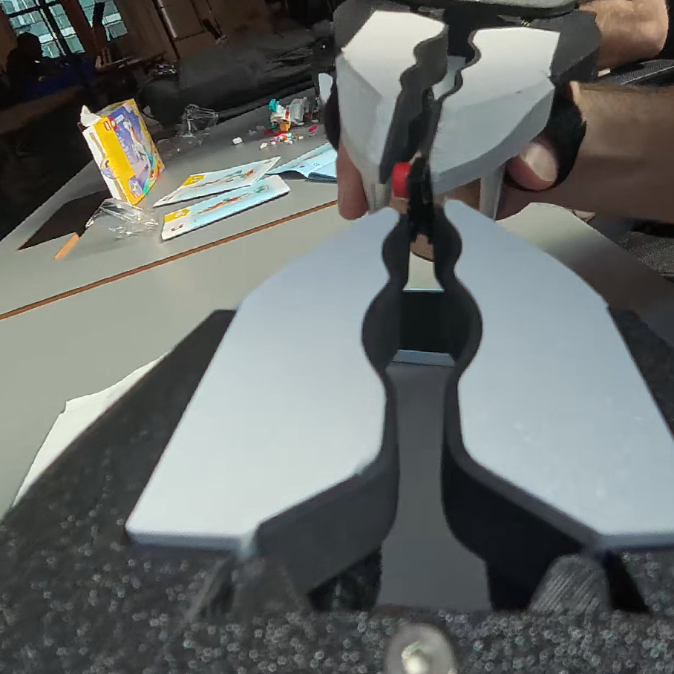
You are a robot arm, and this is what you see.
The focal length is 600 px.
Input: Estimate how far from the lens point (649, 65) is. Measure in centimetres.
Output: 85.0 cm.
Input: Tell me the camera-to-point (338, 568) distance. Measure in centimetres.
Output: 8.0 cm.
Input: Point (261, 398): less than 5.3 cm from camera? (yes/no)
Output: No.
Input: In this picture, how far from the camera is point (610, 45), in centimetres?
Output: 80.1 cm.
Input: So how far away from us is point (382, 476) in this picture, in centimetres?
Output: 7.4 cm.
